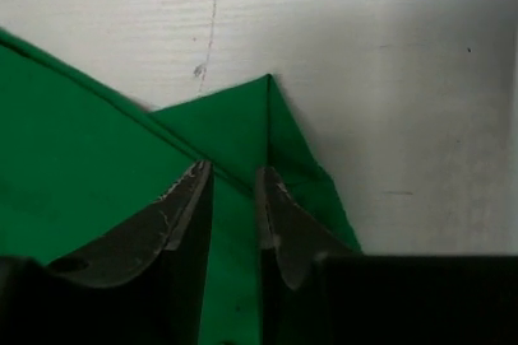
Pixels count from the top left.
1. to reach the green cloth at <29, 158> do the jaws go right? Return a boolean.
false
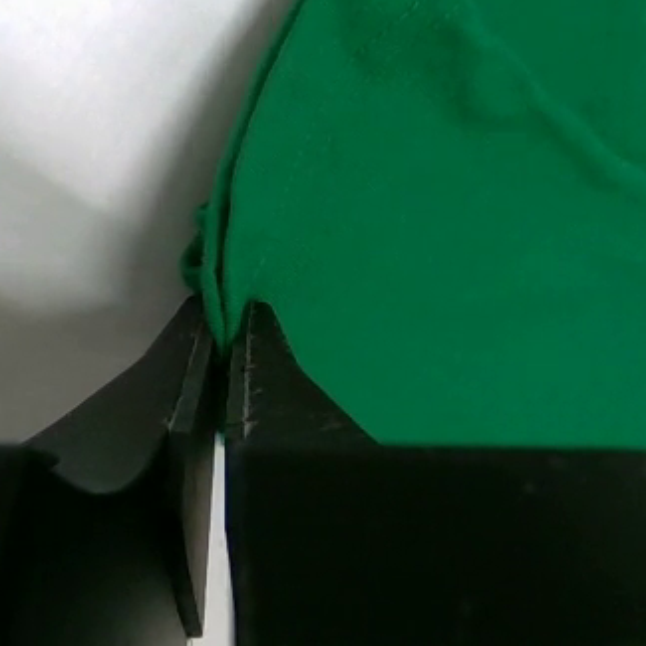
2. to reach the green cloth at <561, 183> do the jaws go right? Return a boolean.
true
